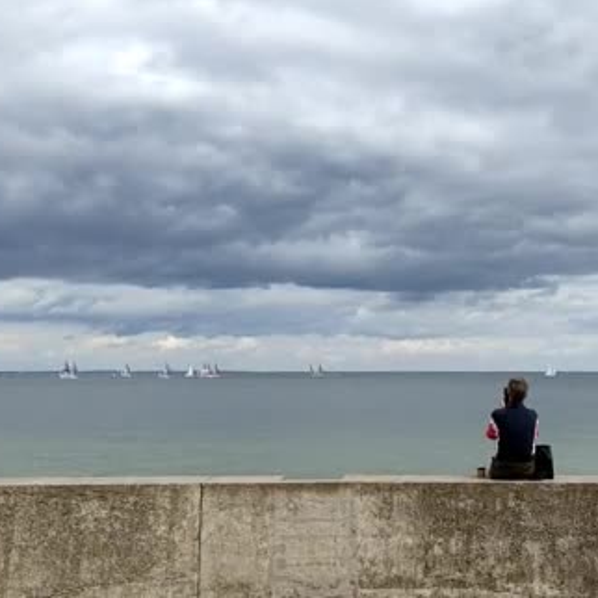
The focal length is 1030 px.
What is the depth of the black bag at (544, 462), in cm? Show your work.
Edges: (543, 443), (543, 480)
True size ≈ 23.9 cm
Size in the image = 480 − 443 = 37 px
Distance from the camera = focal length × true size / size in the image = 1030 × 23.9 / 37 = 665.3 cm
